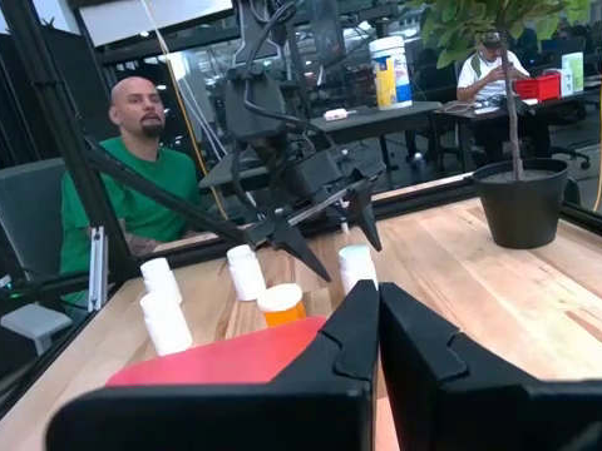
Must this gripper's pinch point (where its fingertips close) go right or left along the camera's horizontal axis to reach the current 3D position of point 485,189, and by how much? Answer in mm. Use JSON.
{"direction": "right", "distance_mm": 226}

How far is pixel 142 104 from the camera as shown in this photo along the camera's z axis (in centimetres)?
157.5

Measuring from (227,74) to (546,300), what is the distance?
403mm

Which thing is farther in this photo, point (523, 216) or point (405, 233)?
point (405, 233)

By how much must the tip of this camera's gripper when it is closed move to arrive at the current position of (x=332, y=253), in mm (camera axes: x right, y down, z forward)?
(33, 28, 576)

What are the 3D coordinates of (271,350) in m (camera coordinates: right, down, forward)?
(-0.025, 0.109, 0.355)

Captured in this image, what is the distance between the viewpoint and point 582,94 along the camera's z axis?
2555 mm

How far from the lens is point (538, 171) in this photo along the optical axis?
1.808 ft

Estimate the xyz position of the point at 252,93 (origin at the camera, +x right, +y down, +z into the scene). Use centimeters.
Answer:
(-4.6, -13.0, 40.7)

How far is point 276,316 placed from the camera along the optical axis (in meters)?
0.407

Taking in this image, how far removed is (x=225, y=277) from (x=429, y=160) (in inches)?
121.63

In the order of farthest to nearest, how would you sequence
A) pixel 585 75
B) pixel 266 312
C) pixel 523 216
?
pixel 585 75, pixel 523 216, pixel 266 312

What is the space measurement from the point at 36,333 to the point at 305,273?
102.0 centimetres

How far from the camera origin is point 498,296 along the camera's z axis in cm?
43.3

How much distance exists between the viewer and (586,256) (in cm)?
46.1

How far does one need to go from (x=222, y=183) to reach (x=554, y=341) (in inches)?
45.16

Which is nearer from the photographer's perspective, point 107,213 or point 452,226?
point 452,226

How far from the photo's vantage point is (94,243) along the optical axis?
2.504ft

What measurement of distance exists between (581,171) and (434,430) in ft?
13.519

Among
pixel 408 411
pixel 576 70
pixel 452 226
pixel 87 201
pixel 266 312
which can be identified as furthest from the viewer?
pixel 576 70

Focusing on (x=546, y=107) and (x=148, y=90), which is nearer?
(x=148, y=90)

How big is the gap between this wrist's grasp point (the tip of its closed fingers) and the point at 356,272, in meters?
0.359

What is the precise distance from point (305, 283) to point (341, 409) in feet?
1.859

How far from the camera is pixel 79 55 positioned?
9.137 feet

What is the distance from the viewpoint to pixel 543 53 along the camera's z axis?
283.7 centimetres

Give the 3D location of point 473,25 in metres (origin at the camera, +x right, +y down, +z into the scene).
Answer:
(0.214, -0.249, 0.484)

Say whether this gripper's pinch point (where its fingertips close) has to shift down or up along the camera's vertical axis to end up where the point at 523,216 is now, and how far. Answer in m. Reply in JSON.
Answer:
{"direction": "up", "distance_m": 0.032}
